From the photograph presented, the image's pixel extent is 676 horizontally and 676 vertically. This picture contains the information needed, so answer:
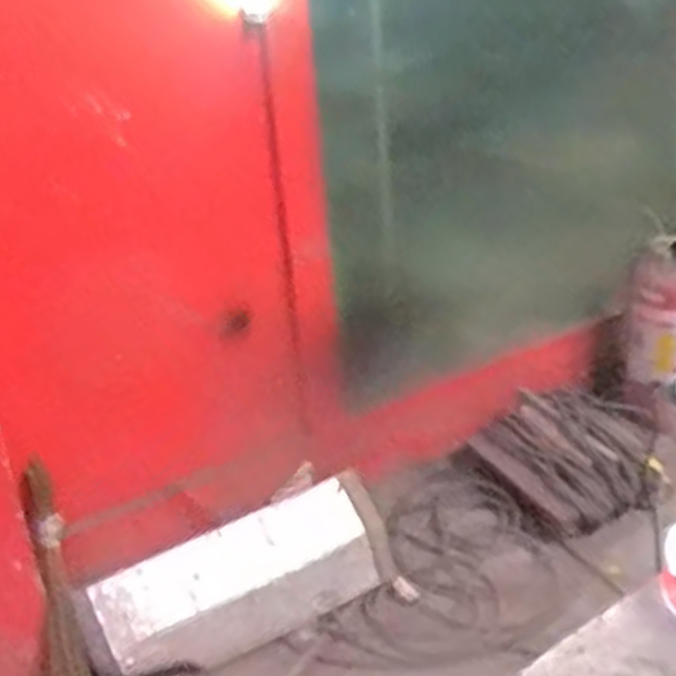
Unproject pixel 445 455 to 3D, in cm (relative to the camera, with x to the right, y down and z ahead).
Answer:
(23.4, 25.9, 217.0)

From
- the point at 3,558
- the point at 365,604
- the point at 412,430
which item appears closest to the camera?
the point at 3,558

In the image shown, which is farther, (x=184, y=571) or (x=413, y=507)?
(x=413, y=507)

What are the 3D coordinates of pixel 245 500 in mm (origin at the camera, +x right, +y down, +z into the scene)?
(-189, 328, 1945)

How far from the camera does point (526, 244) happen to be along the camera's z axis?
7.130ft

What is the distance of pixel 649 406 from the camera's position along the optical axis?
2130mm

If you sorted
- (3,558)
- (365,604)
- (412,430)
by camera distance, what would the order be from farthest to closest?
(412,430), (365,604), (3,558)

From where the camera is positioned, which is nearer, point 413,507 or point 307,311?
point 307,311

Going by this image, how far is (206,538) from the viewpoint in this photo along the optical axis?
184.7 centimetres

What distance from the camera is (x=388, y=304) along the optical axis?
80.97 inches

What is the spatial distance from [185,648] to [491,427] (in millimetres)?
810

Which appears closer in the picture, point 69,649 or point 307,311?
point 69,649

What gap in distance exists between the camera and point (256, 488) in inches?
76.56

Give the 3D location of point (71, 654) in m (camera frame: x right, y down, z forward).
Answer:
(-0.483, 0.571, 1.730)

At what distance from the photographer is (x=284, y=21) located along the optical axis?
1695 millimetres

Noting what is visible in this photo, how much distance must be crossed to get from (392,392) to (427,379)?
8.5cm

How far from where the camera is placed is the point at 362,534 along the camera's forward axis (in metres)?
1.853

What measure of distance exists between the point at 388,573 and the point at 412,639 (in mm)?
129

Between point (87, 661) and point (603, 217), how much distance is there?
1435 mm

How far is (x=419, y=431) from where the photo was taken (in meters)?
2.106

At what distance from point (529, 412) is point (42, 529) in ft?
3.426

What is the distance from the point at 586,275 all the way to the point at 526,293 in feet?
0.458

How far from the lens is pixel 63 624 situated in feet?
5.655
